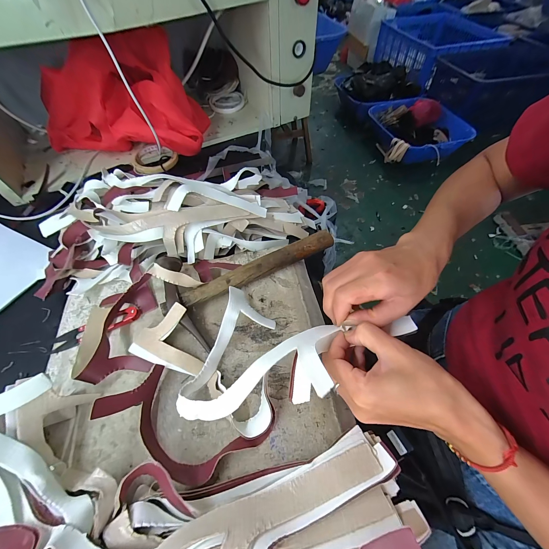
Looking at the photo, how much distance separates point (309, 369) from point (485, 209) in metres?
0.298

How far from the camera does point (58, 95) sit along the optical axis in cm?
47.9

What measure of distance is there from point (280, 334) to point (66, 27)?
1.738 feet

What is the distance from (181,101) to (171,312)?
17.37 inches

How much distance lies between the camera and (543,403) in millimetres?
186

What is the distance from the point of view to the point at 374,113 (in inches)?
63.55

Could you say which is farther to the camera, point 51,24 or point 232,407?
point 51,24

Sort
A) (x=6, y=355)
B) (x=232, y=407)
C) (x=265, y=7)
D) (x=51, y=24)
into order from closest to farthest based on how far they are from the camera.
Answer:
(x=232, y=407)
(x=6, y=355)
(x=51, y=24)
(x=265, y=7)

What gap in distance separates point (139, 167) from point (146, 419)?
47.5 centimetres

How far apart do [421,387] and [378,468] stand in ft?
0.240

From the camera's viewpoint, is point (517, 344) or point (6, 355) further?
point (6, 355)

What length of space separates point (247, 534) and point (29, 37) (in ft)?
2.036

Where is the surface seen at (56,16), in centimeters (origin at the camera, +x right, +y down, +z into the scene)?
(-30.6, -36.2, 34.6)

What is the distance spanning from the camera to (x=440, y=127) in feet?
5.346

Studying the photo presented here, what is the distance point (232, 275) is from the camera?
30.9 cm

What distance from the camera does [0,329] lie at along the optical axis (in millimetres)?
334

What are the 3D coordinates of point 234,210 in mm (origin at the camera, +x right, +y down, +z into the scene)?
(-59, -94, 362)

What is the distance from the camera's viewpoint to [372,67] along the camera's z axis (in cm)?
185.5

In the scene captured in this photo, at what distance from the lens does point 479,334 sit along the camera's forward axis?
0.289 meters

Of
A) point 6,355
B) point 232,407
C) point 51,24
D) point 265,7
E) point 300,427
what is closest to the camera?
point 232,407

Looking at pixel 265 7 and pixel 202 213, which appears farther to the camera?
pixel 265 7

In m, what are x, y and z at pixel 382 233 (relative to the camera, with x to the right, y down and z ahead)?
(0.571, -0.217, 1.298)

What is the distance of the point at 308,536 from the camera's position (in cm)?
16.9
